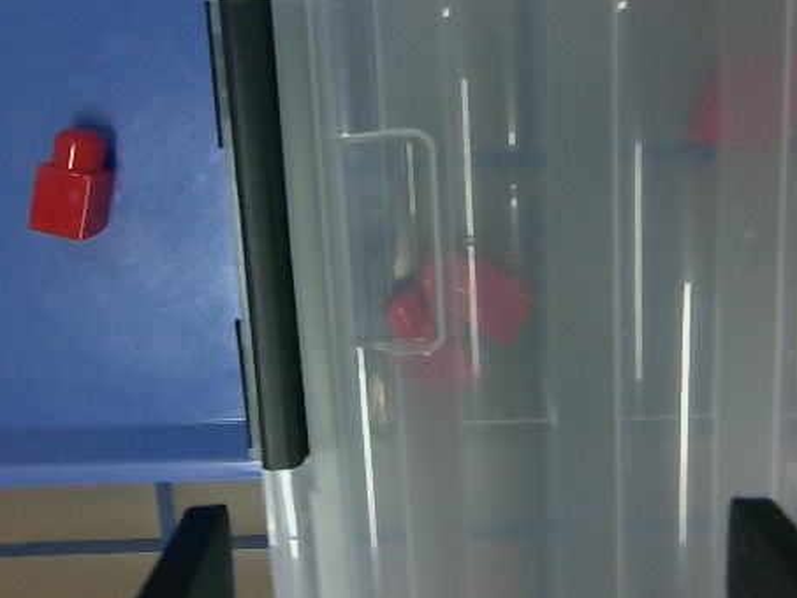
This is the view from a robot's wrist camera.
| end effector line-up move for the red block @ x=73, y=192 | 19.6cm to the left, 4.4cm up |
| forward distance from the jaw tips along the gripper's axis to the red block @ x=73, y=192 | 28.3cm |
